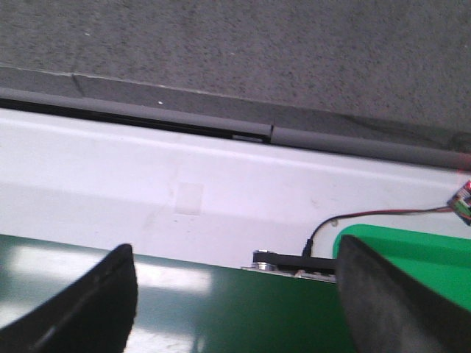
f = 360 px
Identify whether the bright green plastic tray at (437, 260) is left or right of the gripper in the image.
Right

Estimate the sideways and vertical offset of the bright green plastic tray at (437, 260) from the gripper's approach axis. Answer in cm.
Right by 21.5 centimetres, down by 16.1 centimetres

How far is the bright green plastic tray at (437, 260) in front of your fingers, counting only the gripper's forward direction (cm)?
23.7 centimetres

